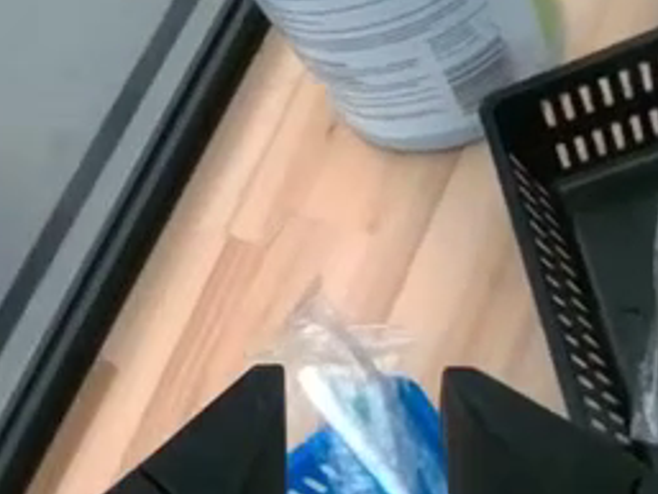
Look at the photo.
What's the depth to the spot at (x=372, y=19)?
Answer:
Estimated at 28.2 centimeters.
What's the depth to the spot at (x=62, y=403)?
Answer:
Estimated at 38.2 centimeters.
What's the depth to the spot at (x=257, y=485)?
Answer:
Estimated at 8.0 centimeters.
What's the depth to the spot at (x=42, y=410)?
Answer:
Estimated at 37.1 centimeters.
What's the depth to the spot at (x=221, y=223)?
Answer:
Estimated at 39.3 centimeters.
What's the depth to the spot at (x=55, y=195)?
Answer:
Estimated at 169.7 centimeters.
